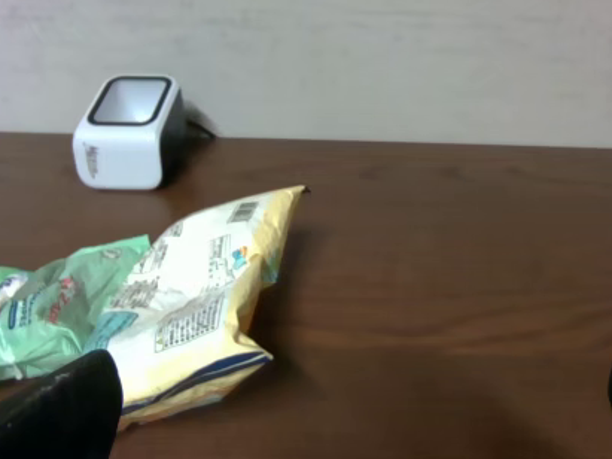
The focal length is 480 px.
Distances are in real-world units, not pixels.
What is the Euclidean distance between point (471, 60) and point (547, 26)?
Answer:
8.9 centimetres
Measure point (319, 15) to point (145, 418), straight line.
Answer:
44.2 centimetres
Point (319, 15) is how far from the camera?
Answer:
53.4 centimetres
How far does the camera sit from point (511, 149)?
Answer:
57.1 centimetres
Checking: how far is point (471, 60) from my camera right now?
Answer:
53.6 centimetres
